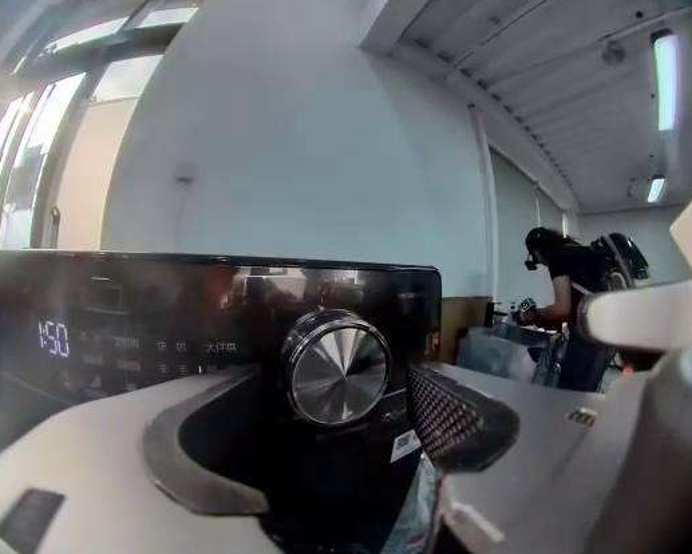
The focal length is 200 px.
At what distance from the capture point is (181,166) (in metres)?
0.628

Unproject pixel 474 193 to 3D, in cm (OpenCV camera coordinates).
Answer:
(98.4, -62.4, 131.5)

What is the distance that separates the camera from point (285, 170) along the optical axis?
80.3cm

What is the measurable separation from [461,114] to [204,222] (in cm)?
201.3

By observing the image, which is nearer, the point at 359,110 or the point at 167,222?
the point at 167,222

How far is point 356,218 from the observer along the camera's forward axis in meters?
0.951

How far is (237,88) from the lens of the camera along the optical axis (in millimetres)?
664

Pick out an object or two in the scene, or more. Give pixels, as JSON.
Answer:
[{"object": "dark control panel", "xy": [110, 335]}, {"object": "dial", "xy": [337, 371]}, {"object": "person", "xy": [572, 295]}]

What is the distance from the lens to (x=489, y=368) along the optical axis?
0.983 m

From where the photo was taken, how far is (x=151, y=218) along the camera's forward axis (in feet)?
1.981

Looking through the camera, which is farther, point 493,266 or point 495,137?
point 495,137

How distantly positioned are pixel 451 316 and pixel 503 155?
6.963ft

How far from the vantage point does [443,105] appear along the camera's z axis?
3.862 ft

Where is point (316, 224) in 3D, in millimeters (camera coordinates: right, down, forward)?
(-132, -239, 878)

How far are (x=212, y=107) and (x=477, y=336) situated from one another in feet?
6.199

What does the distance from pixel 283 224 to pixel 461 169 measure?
1.320m

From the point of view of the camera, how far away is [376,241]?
39.48 inches
